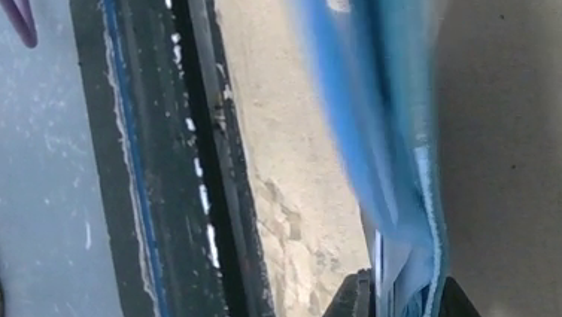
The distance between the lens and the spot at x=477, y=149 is 176 mm.
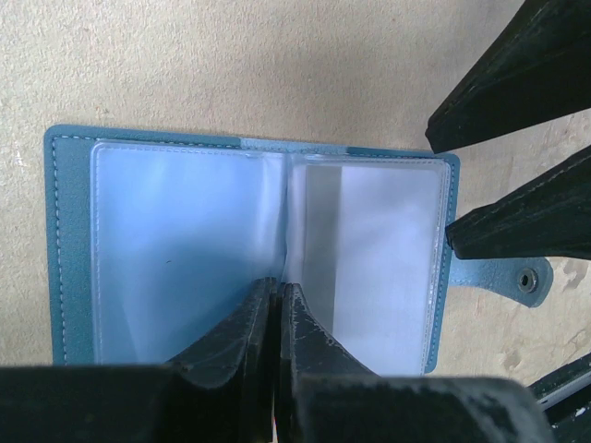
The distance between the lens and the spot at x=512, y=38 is 113 mm.
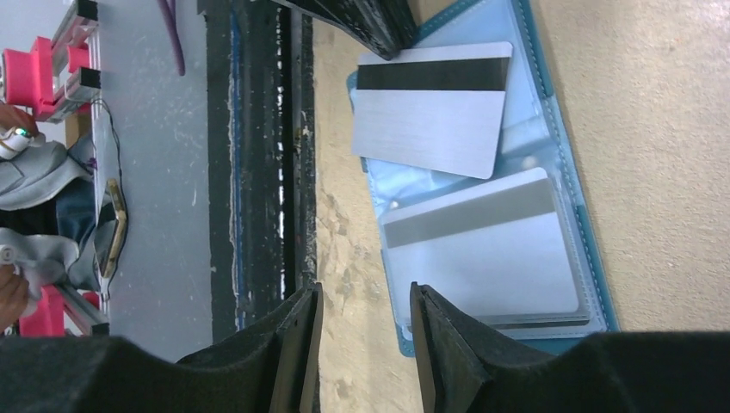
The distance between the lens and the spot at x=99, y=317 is 659 mm.
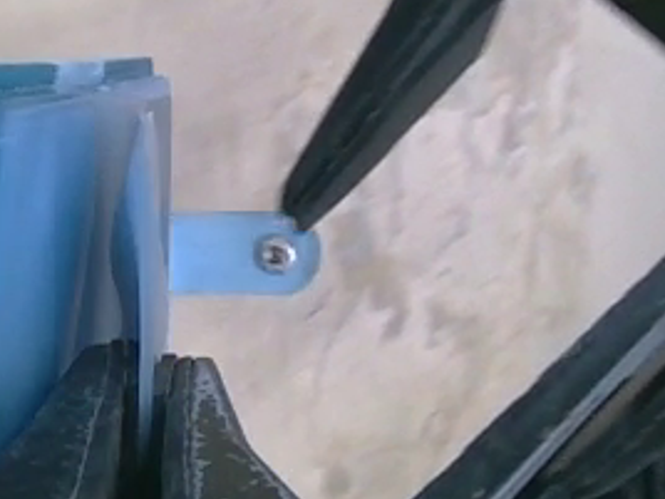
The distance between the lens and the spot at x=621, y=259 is 534 mm.
